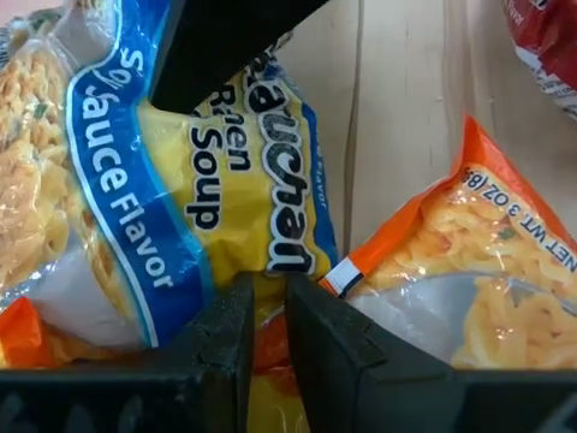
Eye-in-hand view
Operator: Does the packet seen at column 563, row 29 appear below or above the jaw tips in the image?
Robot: above
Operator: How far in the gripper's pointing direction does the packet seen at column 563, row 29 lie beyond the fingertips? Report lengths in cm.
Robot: 2.2 centimeters
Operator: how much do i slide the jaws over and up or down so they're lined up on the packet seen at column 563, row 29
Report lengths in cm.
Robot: 8.1 centimeters to the right and 6.8 centimeters up
